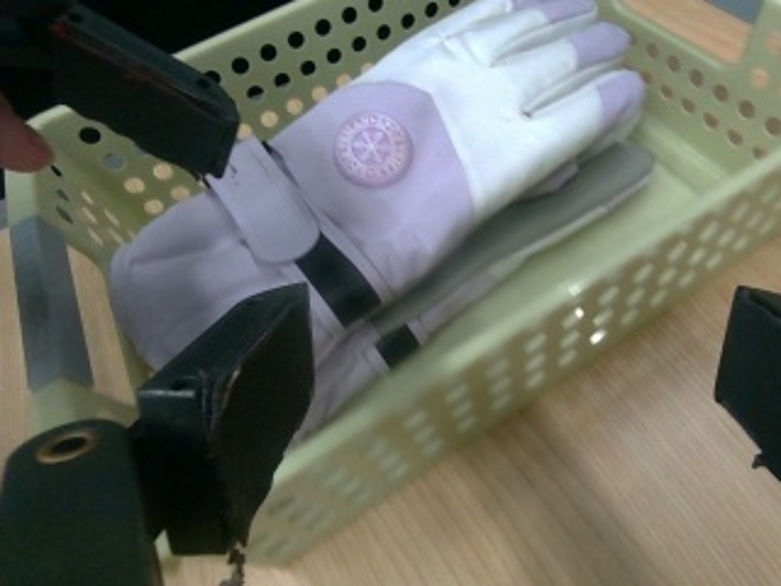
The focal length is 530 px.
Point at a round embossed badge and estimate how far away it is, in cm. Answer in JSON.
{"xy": [372, 142], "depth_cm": 20.7}
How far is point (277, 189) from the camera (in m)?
0.203
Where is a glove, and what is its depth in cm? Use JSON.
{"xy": [340, 206], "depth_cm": 20.1}
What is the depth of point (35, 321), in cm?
16.7
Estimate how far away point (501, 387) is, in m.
0.180
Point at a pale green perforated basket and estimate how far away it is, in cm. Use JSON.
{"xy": [750, 125], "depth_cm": 24.1}
